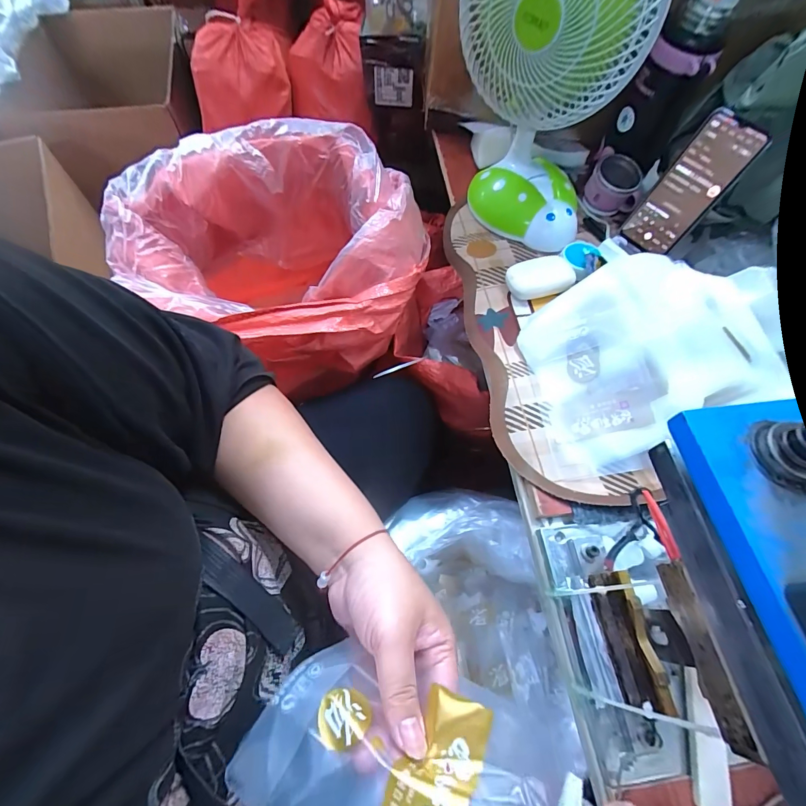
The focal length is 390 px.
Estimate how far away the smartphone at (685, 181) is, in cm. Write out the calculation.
Opposite edges: (744, 122), (640, 251)
Actual size across the line of sight ~ 21.1 cm
Apparent size = sqrt((744 - 640)**2 + (251 - 122)**2) = 166 px
Depth = focal length * actual size / apparent size = 390 * 21.1 / 166 = 49.6 cm
